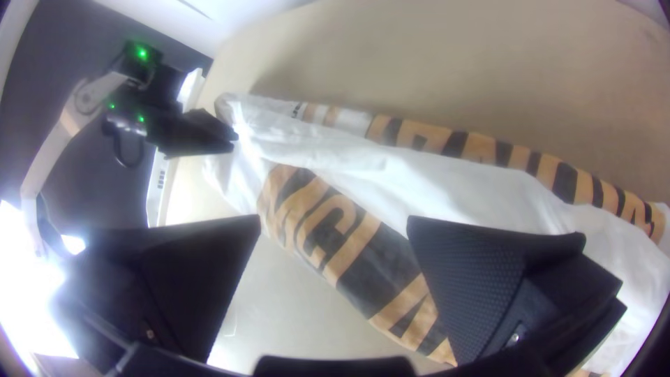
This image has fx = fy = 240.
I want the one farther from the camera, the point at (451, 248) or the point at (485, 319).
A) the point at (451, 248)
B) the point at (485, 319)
A)
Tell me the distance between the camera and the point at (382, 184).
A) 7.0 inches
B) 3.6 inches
A)
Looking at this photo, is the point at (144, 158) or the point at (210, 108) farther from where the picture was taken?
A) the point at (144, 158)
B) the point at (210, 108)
A)
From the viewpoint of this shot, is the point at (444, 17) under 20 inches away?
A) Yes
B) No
A)
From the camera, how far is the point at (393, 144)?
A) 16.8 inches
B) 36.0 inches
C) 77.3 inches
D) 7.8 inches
D)
